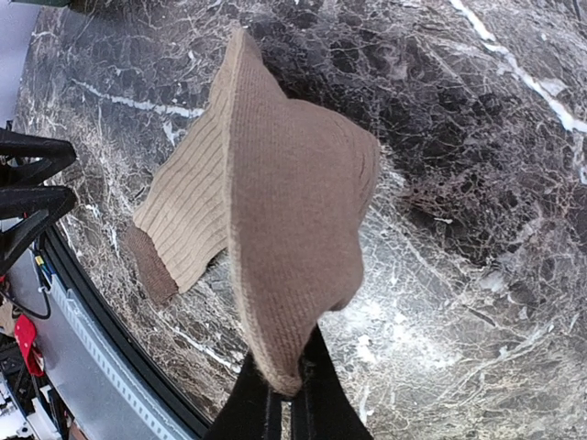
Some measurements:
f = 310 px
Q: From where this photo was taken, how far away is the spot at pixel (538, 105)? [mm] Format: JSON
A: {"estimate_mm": 102}
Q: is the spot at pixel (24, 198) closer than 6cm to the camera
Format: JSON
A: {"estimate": false}
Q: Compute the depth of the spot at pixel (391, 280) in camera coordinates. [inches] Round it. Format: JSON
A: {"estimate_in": 6}
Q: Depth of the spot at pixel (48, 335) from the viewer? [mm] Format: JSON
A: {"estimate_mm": 447}
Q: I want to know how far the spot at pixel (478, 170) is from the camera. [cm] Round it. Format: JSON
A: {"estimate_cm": 12}
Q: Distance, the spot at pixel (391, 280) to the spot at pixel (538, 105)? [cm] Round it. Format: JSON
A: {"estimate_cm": 11}
